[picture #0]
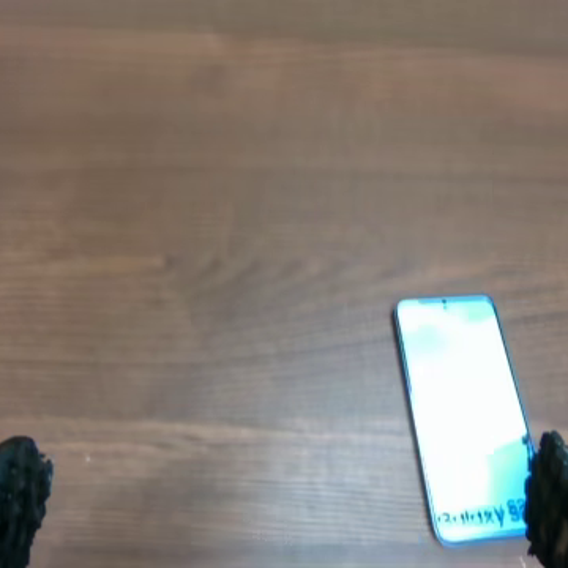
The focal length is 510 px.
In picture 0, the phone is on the right.
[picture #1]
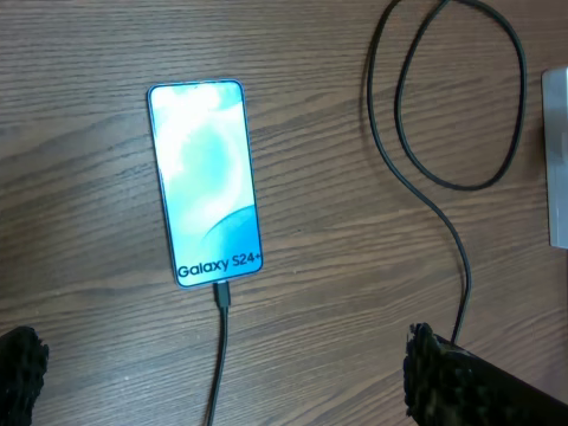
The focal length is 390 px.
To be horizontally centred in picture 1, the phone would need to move right.
